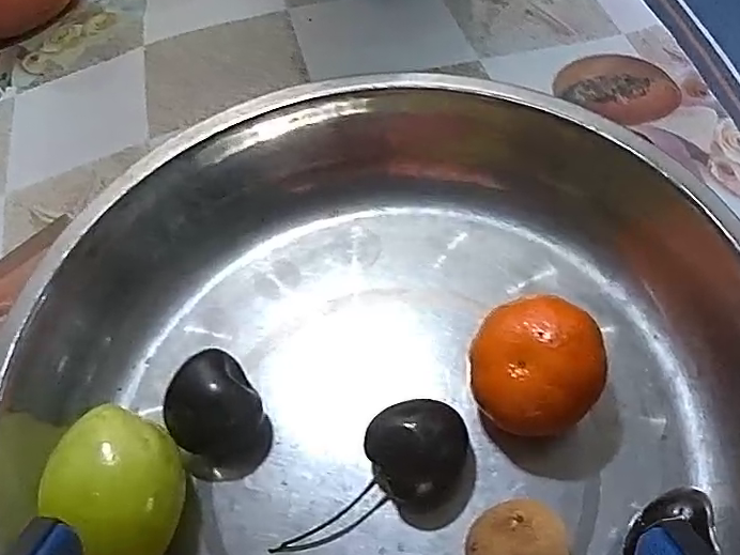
Reply with right or left: which side of the mandarin seen at (x=536, y=361) is the steel bowl seen at (x=410, y=95) on in the image? Answer: Left.
Quick one: the mandarin seen at (x=536, y=361) wider than 2 cm? Answer: Yes.
With the mandarin seen at (x=536, y=361) as the reference, is the steel bowl seen at (x=410, y=95) down or up on screen? Answer: Up.
